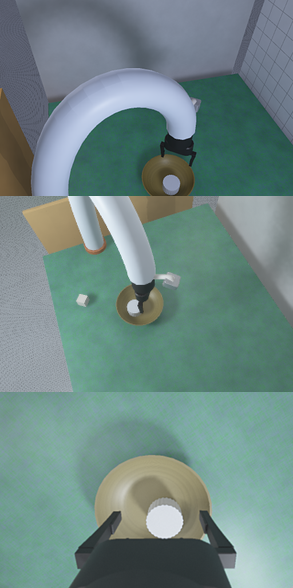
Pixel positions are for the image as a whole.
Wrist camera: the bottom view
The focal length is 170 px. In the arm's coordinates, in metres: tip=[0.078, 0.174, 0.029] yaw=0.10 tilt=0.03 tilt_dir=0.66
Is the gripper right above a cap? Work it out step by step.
Cap: pixel (164, 518)
Where the gripper would land: (161, 488)
Offset right in the picture ≈ 0.004 m
Offset up in the picture ≈ -0.036 m
Picture right, in the arm's axes = (cos(yaw), sin(yaw)) = (cos(0.10), sin(0.10)) = (0.995, 0.100)
Picture up, in the arm's axes = (-sin(yaw), cos(yaw)) = (-0.100, 0.995)
Move = offset right × picture right + offset up × picture up = 0.004 × (0.995, 0.100) + (-0.036) × (-0.100, 0.995) = (0.008, -0.035) m
Target = tip + move = (0.078, 0.174) + (0.008, -0.035) = (0.086, 0.139) m
Distance to move = √(0.008² + (-0.035)²) = 0.036 m
Lined up (within 0.02 m)? 0.036 ≥ 0.02, so no
